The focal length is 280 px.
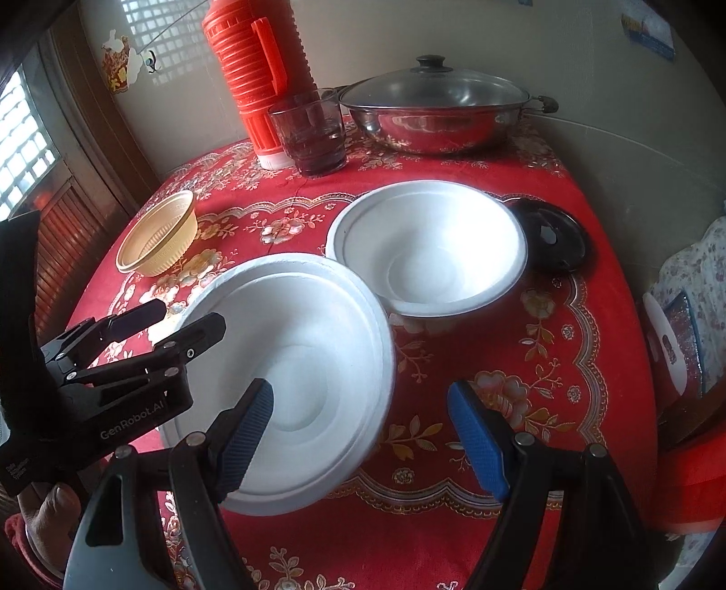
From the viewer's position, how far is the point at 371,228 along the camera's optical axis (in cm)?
21.0

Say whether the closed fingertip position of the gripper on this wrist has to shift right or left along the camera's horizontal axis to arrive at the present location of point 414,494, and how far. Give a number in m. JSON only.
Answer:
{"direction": "right", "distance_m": 0.030}

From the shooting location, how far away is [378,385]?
0.115 metres

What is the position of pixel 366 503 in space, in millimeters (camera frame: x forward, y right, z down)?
(132, 4, 112)

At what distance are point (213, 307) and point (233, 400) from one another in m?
0.069

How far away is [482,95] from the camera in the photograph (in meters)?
0.296

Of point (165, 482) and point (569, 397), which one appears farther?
point (569, 397)

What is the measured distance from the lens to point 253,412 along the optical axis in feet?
0.310

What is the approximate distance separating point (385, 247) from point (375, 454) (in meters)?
0.152

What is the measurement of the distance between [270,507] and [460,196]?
22.9cm

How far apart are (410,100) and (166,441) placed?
1.592 feet

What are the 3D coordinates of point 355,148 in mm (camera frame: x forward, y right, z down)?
(360, -7, -230)

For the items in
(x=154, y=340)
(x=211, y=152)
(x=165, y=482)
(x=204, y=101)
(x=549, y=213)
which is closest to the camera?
(x=165, y=482)

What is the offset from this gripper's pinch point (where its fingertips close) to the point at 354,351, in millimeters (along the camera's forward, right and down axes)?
(32, -5, -10)

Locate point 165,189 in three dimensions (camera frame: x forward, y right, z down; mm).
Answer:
(511, -470, -285)

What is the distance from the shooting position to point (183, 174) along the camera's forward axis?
0.522m

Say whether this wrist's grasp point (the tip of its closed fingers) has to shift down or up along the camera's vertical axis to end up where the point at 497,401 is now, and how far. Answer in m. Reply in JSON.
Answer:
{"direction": "down", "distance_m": 0.020}

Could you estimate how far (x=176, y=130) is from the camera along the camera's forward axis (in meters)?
0.517

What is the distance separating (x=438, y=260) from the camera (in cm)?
21.1

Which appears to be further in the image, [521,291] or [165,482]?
[521,291]

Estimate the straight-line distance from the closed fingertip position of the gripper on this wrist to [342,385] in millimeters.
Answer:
46

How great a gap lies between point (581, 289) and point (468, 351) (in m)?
0.113

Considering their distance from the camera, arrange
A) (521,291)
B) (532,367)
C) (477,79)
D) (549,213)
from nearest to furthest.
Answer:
(532,367) → (521,291) → (549,213) → (477,79)

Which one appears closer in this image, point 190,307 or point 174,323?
point 190,307

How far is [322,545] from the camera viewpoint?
119 millimetres

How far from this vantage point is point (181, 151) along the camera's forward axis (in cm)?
57.6

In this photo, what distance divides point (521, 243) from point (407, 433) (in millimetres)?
135
